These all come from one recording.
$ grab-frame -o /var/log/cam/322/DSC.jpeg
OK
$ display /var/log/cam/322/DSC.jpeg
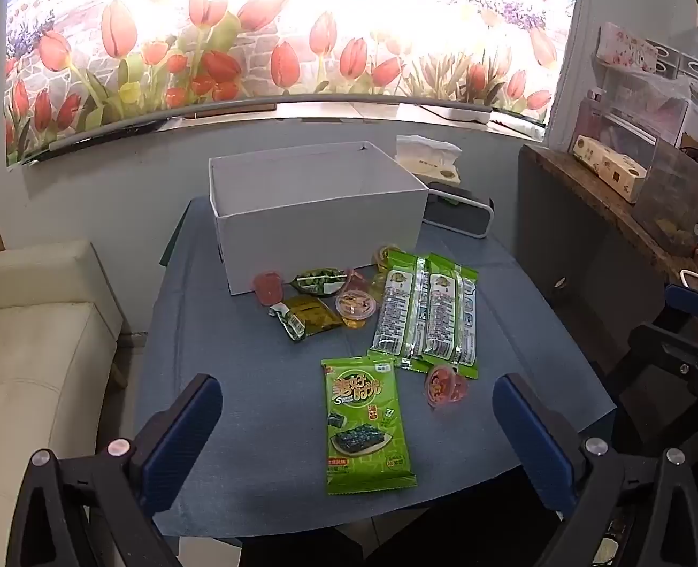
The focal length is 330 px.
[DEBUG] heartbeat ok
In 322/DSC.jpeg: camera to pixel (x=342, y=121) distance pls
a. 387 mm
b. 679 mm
b
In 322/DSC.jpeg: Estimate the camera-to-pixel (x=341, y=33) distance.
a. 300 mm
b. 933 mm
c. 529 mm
c
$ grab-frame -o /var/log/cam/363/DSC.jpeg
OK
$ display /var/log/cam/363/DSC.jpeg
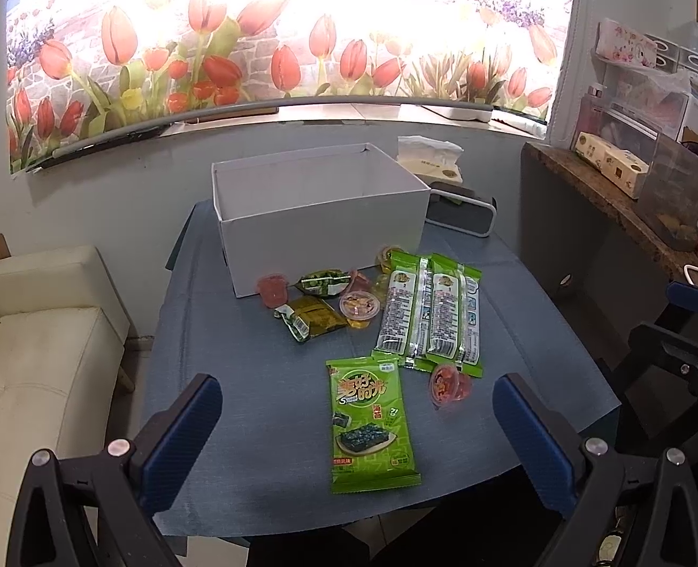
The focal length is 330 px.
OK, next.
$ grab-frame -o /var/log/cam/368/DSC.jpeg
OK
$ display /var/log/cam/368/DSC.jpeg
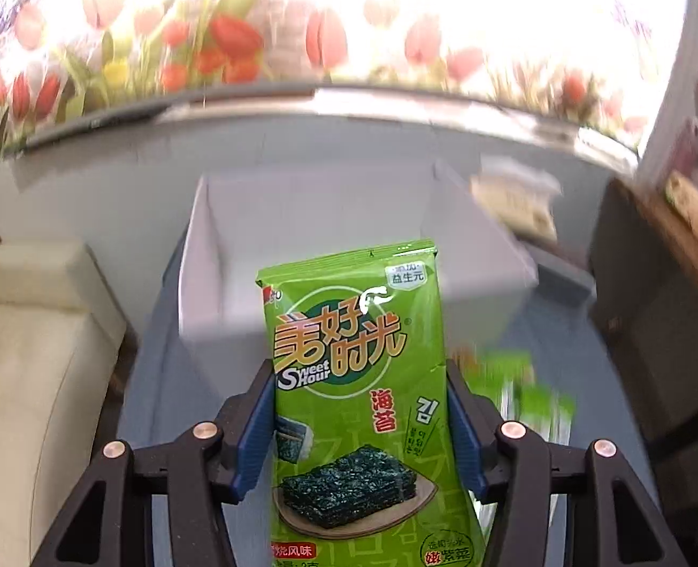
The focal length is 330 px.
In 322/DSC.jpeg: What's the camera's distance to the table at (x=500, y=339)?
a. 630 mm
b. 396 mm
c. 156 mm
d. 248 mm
b
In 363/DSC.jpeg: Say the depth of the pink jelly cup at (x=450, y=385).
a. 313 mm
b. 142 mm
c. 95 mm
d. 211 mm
a
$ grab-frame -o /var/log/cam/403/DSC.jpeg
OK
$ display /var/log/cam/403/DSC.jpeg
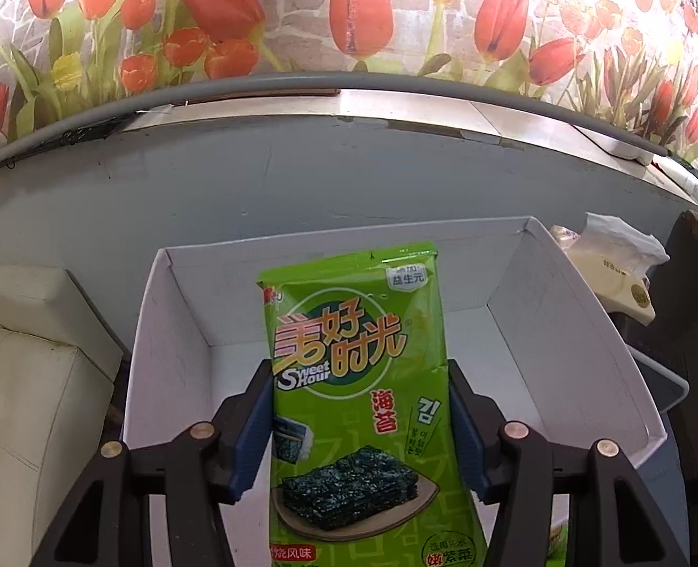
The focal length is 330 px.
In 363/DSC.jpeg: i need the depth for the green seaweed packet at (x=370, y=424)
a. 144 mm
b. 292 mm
b
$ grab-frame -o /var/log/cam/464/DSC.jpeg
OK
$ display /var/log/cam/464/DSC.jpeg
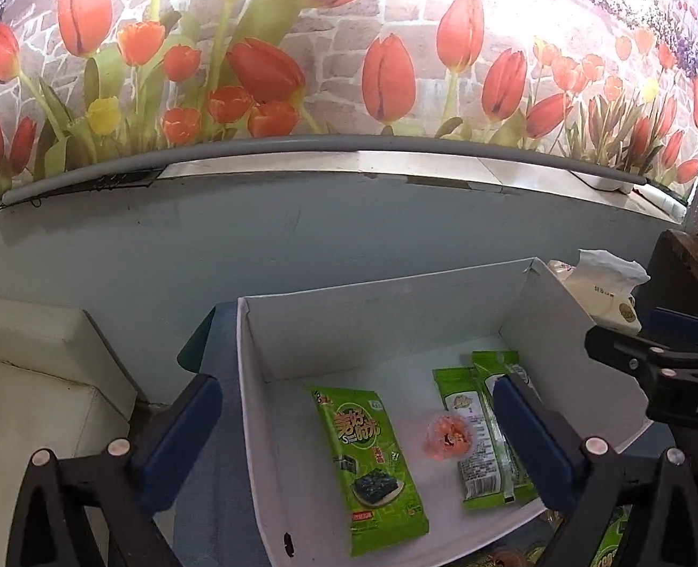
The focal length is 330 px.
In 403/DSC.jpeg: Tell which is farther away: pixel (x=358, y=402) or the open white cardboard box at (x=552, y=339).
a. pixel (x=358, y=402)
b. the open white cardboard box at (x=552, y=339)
b
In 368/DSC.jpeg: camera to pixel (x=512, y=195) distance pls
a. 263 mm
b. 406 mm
b
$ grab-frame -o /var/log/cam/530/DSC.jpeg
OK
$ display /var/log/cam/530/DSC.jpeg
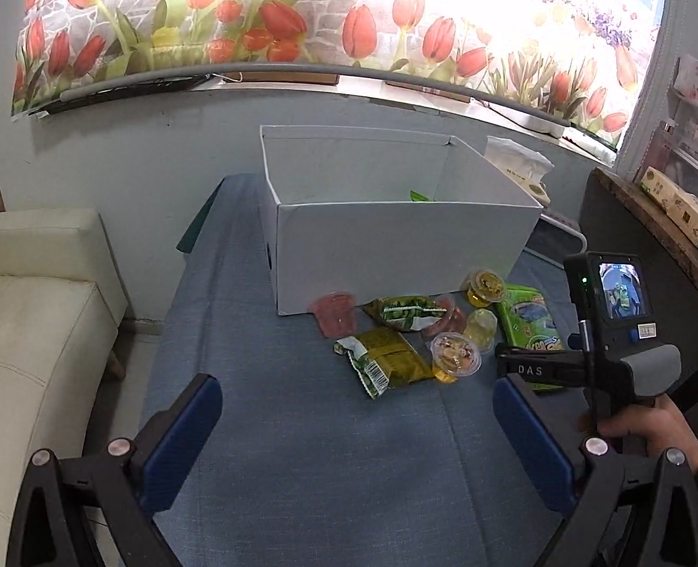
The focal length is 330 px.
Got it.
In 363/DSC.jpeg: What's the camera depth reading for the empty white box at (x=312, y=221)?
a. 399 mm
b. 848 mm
a
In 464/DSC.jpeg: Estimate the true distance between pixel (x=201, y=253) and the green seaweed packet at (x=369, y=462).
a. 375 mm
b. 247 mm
a
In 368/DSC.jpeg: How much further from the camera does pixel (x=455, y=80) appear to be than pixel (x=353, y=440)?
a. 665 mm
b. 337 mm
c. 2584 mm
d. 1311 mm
b
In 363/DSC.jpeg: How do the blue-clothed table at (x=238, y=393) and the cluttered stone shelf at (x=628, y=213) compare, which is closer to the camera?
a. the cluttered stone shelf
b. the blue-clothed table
b
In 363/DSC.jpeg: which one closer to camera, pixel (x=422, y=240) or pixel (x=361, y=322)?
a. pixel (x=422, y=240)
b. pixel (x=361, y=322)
b
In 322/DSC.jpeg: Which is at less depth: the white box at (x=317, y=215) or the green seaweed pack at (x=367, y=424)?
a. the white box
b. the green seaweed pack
b
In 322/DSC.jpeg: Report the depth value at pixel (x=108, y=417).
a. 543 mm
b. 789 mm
b
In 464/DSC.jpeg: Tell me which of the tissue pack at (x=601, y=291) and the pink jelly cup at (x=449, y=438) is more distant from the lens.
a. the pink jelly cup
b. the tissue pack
b
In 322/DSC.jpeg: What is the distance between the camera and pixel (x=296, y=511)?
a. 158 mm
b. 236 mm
b
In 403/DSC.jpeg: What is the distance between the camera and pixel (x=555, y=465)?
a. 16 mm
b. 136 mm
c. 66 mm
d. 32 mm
c
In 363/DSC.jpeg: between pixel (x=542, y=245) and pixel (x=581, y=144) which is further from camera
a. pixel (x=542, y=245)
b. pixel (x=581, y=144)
a
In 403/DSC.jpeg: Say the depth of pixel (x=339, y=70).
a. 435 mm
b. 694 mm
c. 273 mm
c
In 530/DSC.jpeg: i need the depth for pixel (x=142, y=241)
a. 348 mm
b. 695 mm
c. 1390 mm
b
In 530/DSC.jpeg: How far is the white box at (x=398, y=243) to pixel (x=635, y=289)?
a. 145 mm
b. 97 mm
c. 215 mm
c
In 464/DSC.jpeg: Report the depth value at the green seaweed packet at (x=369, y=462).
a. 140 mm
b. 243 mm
b
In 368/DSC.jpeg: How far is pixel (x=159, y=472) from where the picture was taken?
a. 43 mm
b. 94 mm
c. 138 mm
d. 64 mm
d
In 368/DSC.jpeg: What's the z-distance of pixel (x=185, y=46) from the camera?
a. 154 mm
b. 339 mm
b
